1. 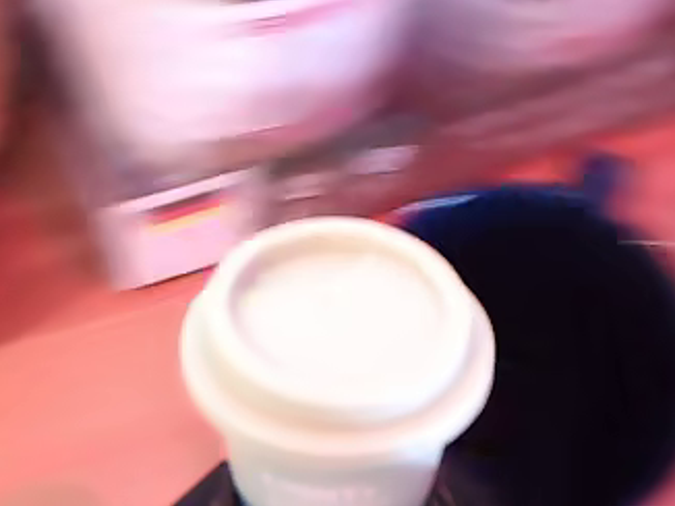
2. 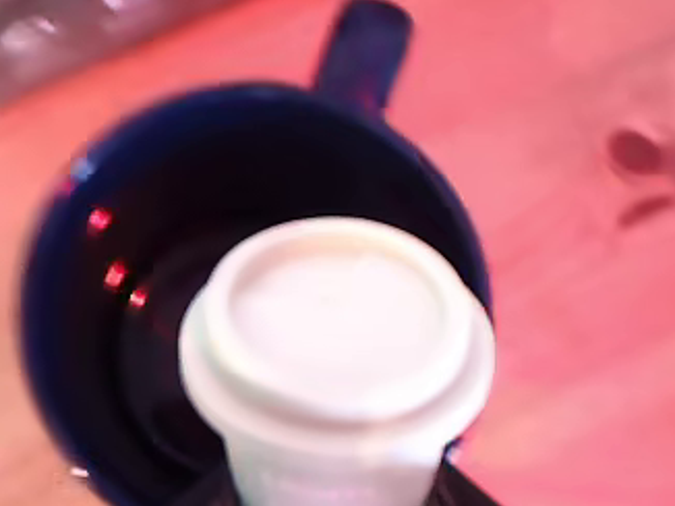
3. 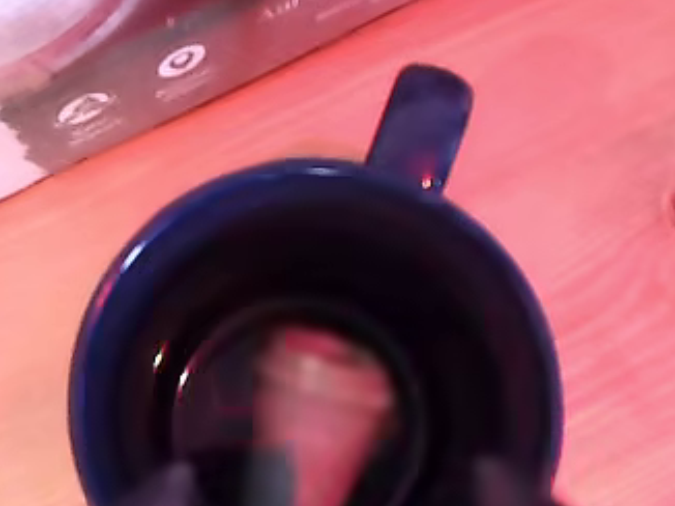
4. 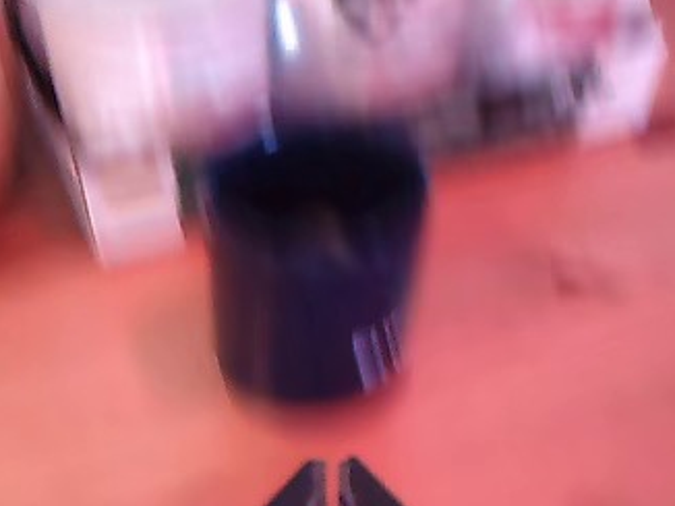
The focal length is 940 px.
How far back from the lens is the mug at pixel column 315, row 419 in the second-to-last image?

It's roughly 22.4 cm from the lens.

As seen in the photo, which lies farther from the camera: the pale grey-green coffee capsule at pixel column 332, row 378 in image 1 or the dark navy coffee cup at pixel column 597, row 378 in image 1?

The more distant is the dark navy coffee cup.

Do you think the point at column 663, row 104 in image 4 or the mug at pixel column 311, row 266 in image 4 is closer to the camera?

It's the mug at pixel column 311, row 266 in image 4.

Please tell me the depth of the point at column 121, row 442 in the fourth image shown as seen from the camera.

34.5 cm.

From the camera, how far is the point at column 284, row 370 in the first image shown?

The point at column 284, row 370 in the first image shown sits about 9.3 cm away.

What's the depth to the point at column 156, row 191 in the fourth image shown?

Its depth is about 39.7 cm.

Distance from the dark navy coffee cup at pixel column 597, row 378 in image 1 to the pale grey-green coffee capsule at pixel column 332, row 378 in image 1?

Just about 16.2 cm.

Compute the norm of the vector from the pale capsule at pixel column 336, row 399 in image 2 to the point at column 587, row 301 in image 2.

Best guess: 17.4 cm.

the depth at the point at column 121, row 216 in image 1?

24.8 cm from the camera.

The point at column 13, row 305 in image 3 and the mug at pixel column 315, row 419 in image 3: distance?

I'd say 8.2 cm.

